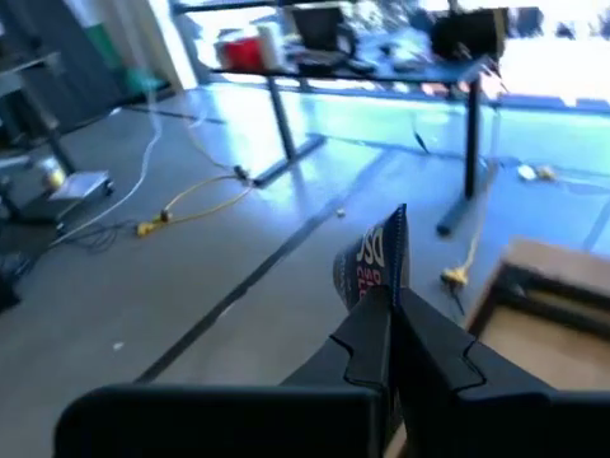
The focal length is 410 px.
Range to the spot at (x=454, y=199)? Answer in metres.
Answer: Depth: 2.212 m.
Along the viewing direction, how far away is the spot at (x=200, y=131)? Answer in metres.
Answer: 3.695 m, roughly.
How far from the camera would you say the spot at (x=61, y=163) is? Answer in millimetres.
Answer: I'd say 3039 mm.
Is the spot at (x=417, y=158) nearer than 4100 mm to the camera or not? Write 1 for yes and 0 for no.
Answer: 1
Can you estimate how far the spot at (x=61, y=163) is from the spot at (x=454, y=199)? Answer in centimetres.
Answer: It's about 265.6 cm.
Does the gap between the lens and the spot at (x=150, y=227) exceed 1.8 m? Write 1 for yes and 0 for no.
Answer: 1
